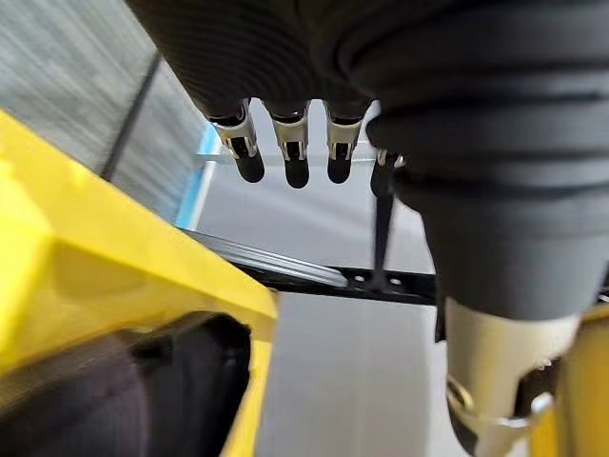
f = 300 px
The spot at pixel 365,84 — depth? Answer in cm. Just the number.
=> 6.1
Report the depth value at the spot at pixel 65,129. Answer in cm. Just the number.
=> 66.1
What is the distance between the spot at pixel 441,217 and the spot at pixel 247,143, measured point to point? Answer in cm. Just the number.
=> 11.9
